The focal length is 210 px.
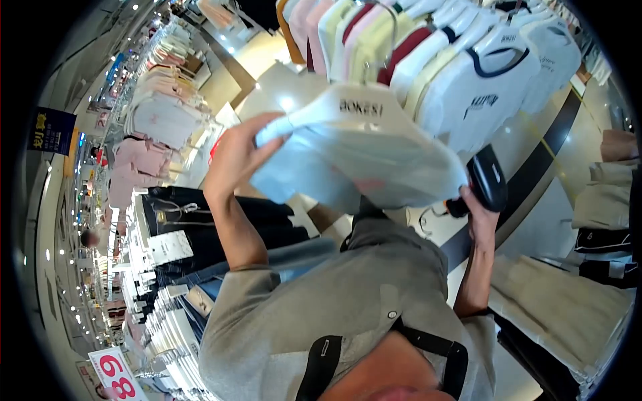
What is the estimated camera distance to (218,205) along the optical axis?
255 millimetres

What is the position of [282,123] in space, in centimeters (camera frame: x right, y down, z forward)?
(-6.2, -11.6, 23.4)

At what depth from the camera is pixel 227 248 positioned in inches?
12.87

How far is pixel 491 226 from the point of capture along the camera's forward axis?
260 mm

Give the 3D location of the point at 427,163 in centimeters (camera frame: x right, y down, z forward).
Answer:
(13.9, -7.5, 26.8)

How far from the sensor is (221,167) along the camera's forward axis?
0.231 meters

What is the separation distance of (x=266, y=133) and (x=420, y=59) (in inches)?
10.18

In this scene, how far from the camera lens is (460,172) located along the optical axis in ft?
0.818

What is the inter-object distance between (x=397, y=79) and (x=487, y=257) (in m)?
0.341

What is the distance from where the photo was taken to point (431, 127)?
0.991 ft

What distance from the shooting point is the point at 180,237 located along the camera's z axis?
1.562ft

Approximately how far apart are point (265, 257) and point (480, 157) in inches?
16.49

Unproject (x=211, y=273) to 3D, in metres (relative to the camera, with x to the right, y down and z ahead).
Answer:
(-0.309, 0.149, 0.450)

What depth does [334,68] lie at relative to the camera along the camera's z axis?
0.412 meters

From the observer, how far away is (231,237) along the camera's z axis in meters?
0.306
